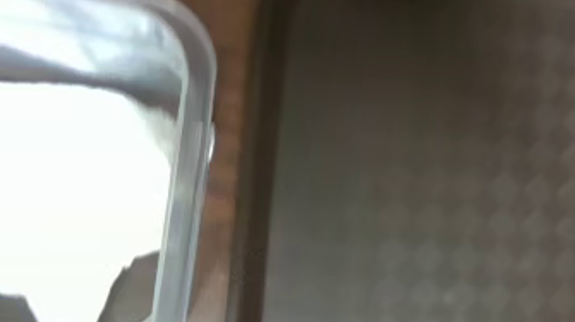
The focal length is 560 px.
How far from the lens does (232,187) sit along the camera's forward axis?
0.250 m

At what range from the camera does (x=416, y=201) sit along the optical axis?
0.251 metres

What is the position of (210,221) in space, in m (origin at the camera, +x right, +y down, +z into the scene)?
(-0.032, 0.027, 0.248)

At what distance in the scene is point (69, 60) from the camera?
0.245 metres

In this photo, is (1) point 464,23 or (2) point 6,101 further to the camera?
(1) point 464,23

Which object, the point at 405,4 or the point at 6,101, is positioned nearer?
the point at 6,101

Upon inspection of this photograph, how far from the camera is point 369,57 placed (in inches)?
10.17

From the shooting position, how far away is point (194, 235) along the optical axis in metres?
0.156

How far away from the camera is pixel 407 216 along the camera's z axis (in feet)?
0.822

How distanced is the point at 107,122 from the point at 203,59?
0.291 ft

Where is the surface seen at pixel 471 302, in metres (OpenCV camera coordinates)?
(0.085, 0.066, 0.247)

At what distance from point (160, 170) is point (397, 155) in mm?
102

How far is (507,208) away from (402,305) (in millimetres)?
68

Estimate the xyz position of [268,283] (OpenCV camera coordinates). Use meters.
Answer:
(-0.008, 0.054, 0.246)

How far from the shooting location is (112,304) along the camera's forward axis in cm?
24.3

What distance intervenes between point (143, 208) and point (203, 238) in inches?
1.28

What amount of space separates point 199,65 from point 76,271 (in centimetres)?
10.6

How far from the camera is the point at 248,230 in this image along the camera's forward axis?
0.804 feet

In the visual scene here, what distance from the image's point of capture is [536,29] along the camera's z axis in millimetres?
262

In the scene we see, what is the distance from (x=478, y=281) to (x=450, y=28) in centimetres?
12.1
